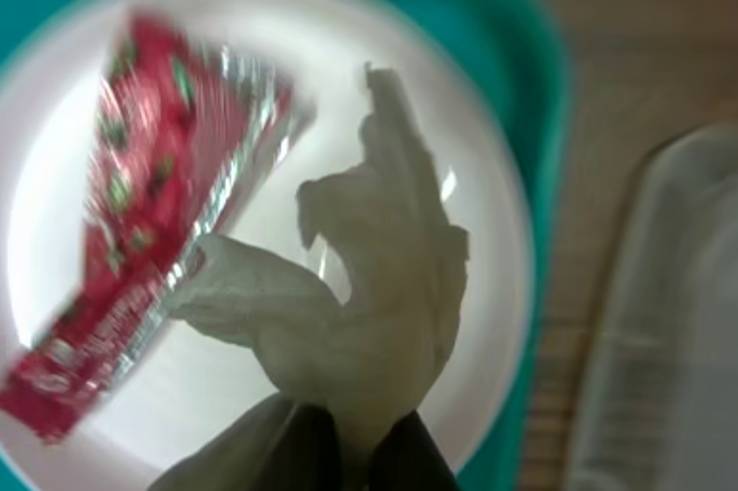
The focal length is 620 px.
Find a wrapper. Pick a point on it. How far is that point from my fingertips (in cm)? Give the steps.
Where the fingertips would meet: at (350, 412), depth ~ 9.5 cm
Wrapper: at (201, 113), depth ~ 19.4 cm
Ahead = object depth - fingertip depth = 19.4 - 9.5 = 9.9 cm
Right of the fingertips ~ -4.7 cm
Down from the fingertips ~ -5.7 cm
Distance = sqrt(ahead**2 + right**2 + down**2) = sqrt(9.9**2 + (-4.7)**2 + (-5.7)**2) = 12.4 cm
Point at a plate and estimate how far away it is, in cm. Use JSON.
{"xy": [270, 6], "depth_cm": 19.0}
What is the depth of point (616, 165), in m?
0.204
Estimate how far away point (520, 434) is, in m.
0.201
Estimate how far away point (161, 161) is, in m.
0.197
